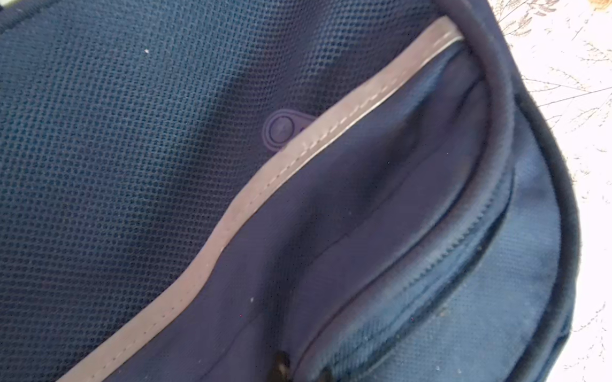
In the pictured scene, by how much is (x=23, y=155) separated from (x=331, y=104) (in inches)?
3.91

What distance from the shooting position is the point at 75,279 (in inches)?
4.62

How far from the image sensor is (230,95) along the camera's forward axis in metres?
0.127

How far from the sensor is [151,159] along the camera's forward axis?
0.402 ft

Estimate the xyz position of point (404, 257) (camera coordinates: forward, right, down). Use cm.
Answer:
(8.8, 2.3, 1.5)

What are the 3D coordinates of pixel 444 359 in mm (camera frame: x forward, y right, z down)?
(96, 35, 40)

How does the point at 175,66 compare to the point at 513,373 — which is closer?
the point at 513,373

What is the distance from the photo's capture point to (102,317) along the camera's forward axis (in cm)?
12.0

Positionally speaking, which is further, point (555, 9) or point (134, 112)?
point (555, 9)

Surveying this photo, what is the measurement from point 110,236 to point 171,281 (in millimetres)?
25

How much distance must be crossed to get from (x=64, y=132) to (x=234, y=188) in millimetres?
57

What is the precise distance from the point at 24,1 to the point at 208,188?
0.263ft

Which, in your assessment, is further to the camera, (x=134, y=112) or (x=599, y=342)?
(x=599, y=342)

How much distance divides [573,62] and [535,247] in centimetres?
22.3

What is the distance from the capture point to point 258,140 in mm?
123

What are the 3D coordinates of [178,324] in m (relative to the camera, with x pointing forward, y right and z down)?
(0.120, -0.042, 0.040)

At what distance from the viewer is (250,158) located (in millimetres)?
124

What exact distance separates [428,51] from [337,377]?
3.42 inches

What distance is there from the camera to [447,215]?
8.8cm

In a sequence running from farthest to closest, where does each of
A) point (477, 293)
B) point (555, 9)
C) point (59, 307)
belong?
point (555, 9)
point (59, 307)
point (477, 293)

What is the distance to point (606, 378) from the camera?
26.9 centimetres

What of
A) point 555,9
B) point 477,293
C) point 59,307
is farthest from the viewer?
point 555,9

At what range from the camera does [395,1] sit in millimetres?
115
